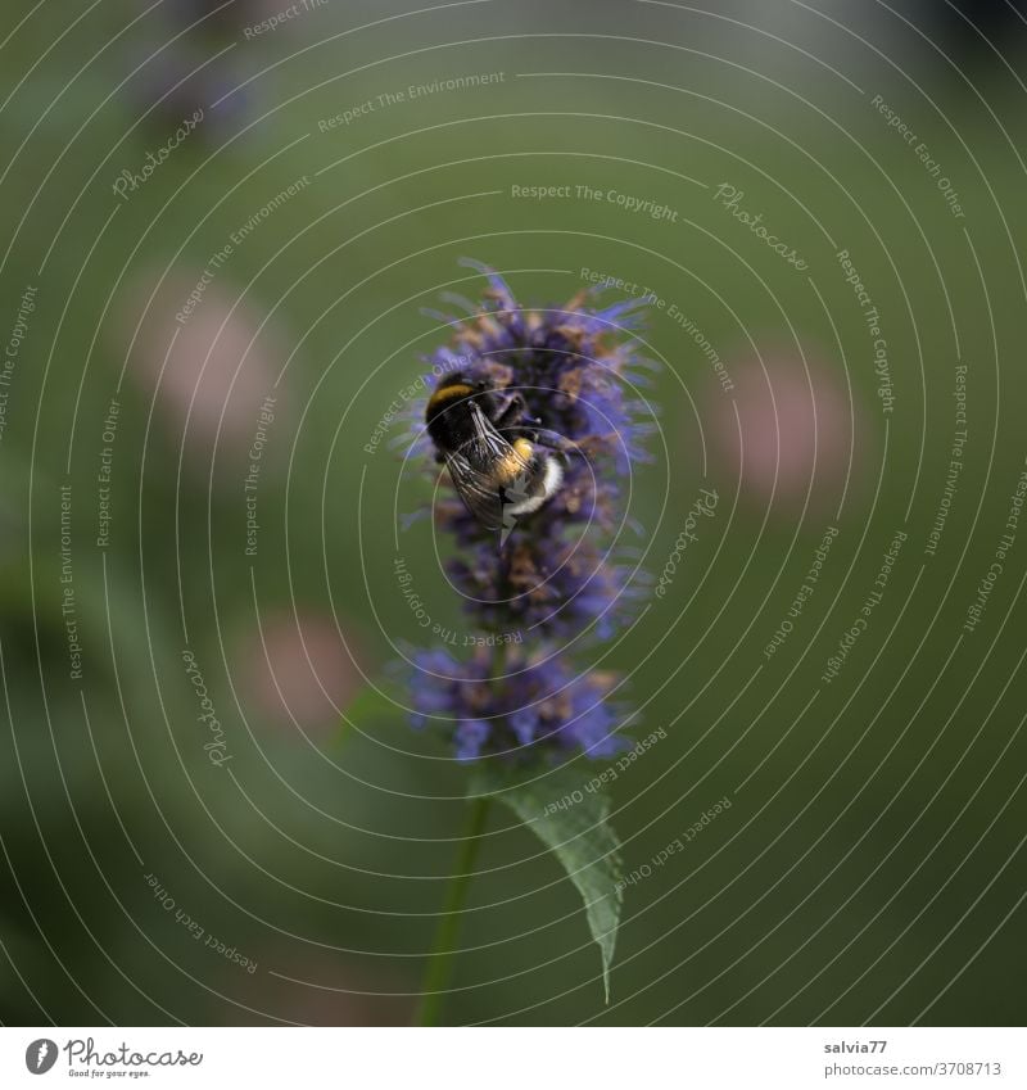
The direct distance between the green stem at column 451, row 918 and the bumblebee at column 493, row 451 works out to 5.6 centimeters.
Measured point to point, the agastache flower at column 551, row 539 and the green leaf at column 569, row 840 are 3.8 centimeters apart.
From the image, the width of the agastache flower is estimated at 2.4 centimeters.
